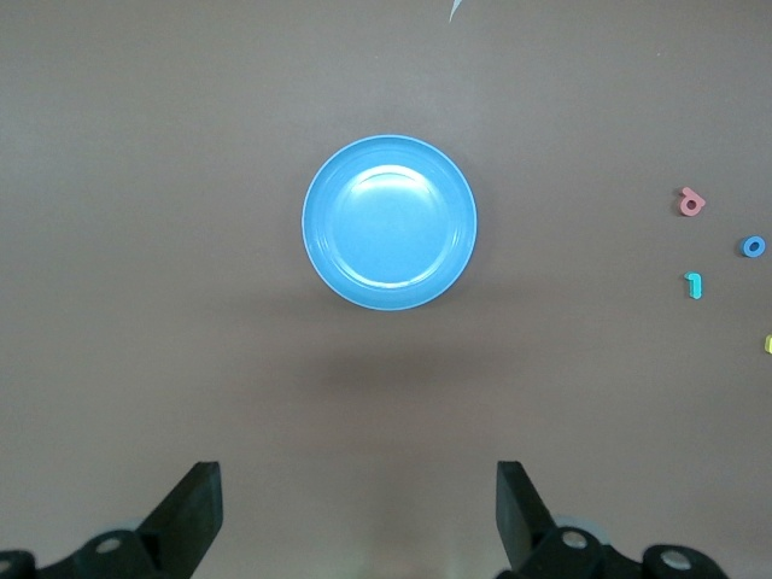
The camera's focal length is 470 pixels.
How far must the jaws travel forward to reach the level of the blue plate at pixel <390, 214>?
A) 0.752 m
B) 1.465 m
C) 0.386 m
C
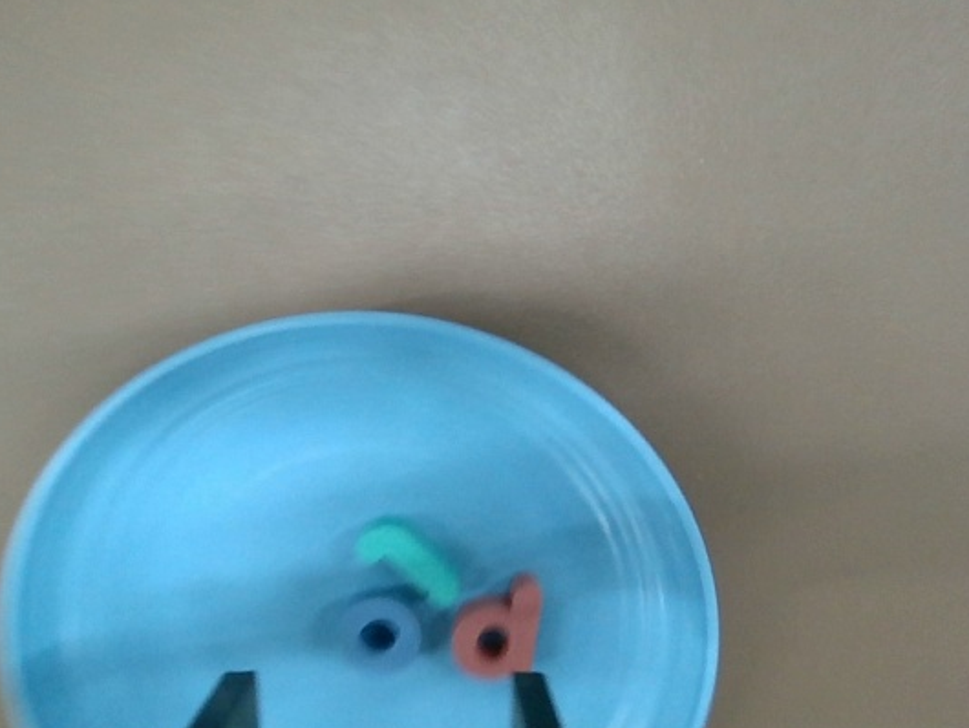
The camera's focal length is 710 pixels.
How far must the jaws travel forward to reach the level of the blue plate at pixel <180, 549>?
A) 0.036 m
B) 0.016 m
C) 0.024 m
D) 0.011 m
A
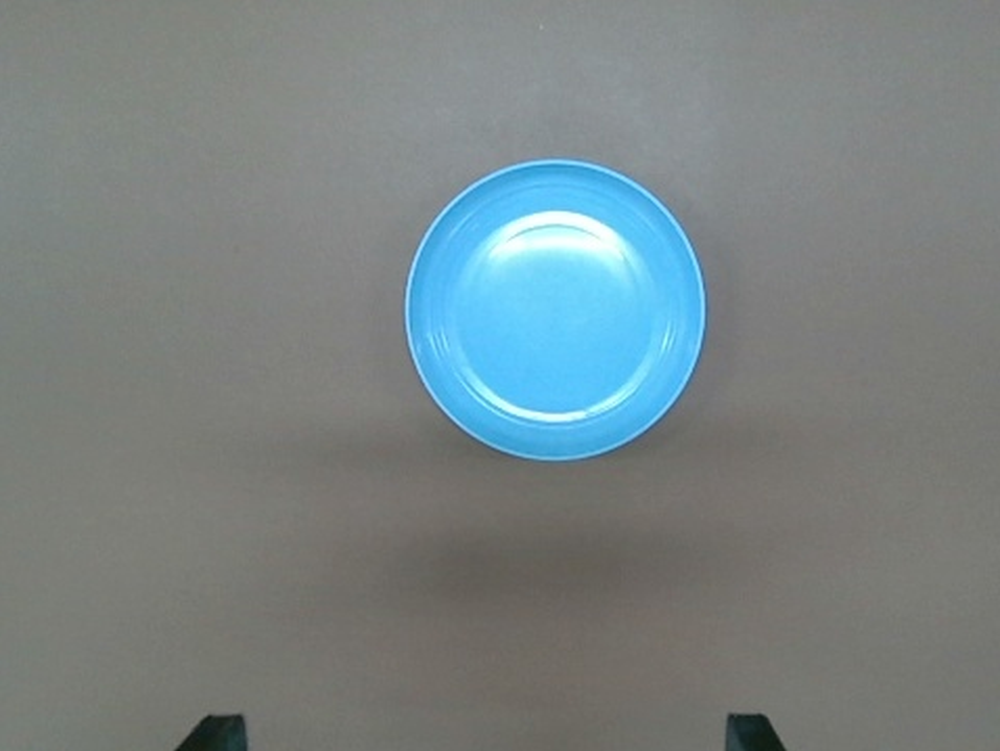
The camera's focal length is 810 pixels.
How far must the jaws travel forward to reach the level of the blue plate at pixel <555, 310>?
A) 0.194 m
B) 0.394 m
B
